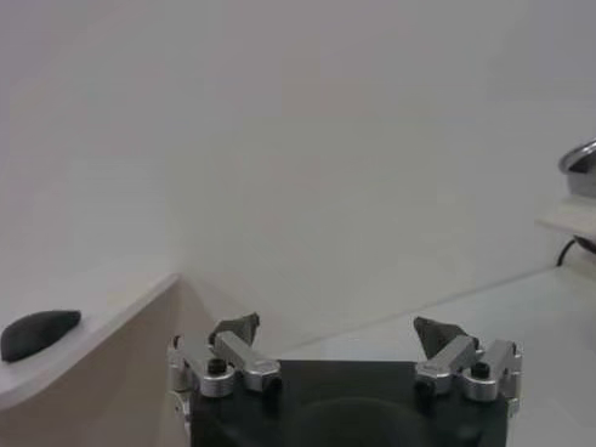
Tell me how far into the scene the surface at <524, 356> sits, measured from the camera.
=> Around 18.3 inches.
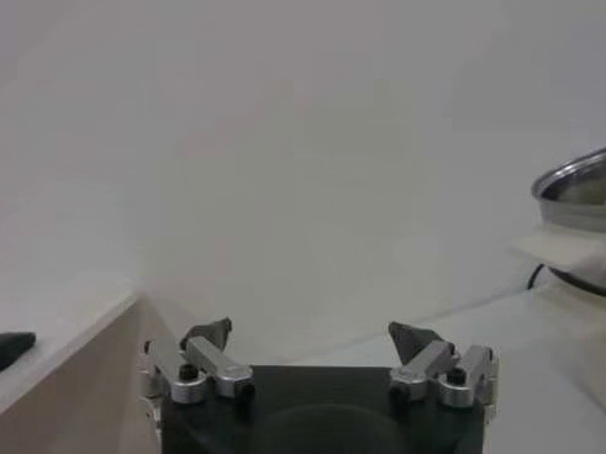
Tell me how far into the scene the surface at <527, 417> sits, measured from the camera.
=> Around 16.3 inches.
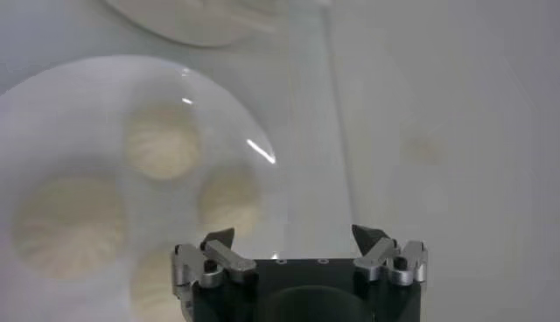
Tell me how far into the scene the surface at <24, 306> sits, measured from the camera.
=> Around 8.7 inches.
